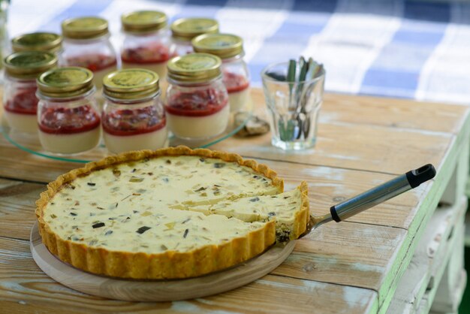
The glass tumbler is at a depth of 1.36 m.
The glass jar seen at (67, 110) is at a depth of 1.30 m.
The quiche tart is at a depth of 1.13 m.
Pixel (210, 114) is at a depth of 1.34 m.
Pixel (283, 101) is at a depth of 1.36 m.
